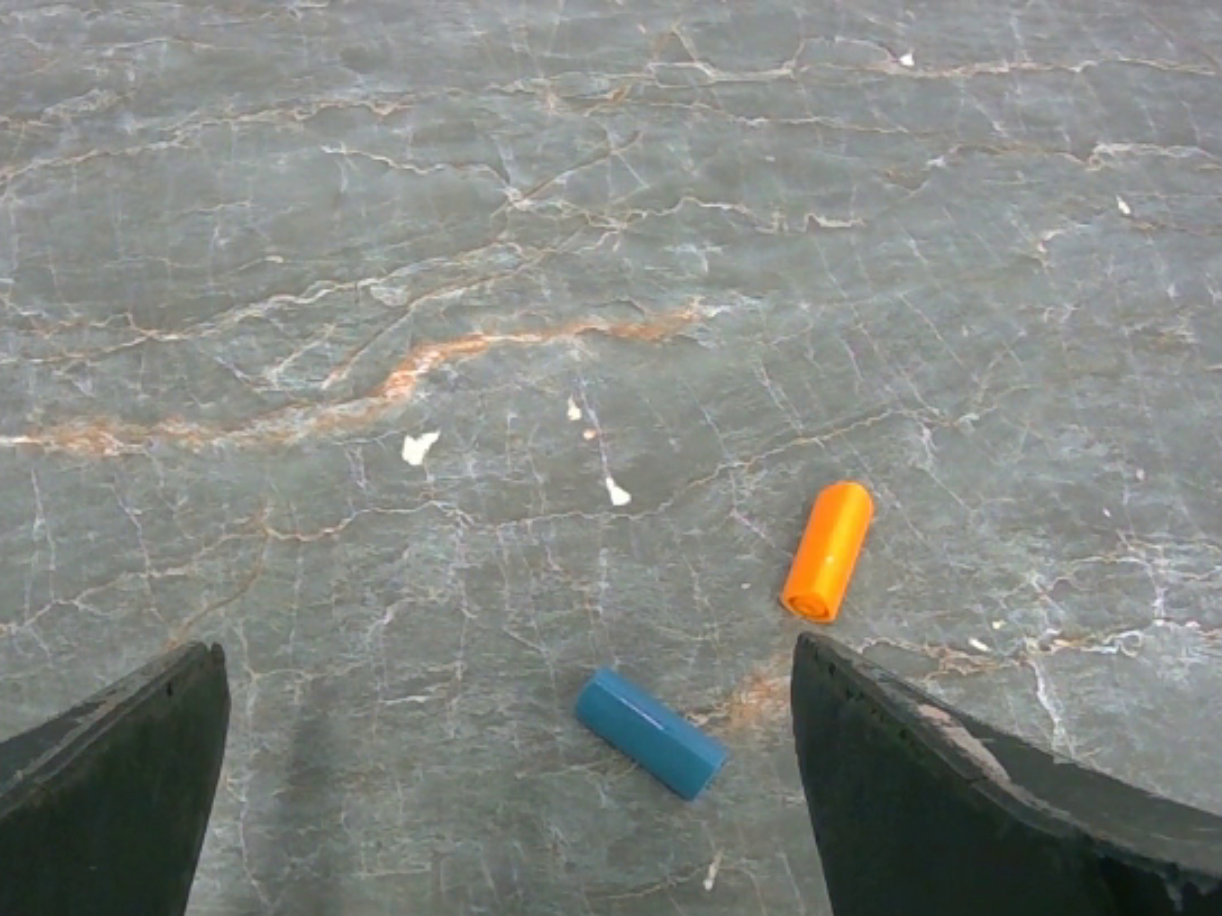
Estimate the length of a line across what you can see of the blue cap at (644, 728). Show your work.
True size ~ 2.9 cm
Endpoints: (588, 686), (710, 777)
Size in pixels = sqrt((710 - 588)**2 + (777 - 686)**2) = 152 px
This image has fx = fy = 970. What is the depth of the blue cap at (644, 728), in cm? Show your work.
Distance = focal length * true size / size in pixels = 970 * 2.9 / 152 = 18.5 cm
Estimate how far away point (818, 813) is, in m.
0.136
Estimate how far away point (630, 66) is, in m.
0.293
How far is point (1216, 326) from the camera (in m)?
0.254
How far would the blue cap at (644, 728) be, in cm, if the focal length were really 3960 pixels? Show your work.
Distance = focal length * true size / size in pixels = 3960 * 2.9 / 152 = 75.6 cm
